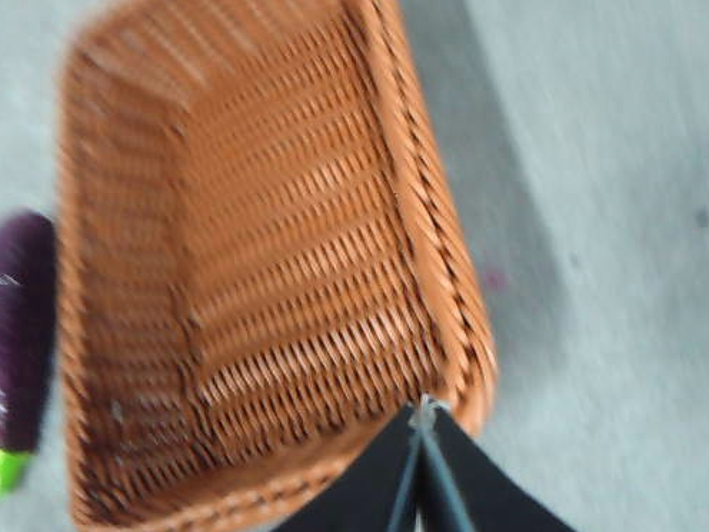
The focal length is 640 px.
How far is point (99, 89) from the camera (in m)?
0.331
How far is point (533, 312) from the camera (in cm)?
27.6
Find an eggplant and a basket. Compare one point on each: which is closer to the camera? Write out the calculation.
Eggplant: at (12, 373), depth ≈ 35.4 cm
Basket: at (269, 288), depth ≈ 31.7 cm
Comparison: 31.7 < 35.4
Closer to the camera: basket
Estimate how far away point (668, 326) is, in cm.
25.4
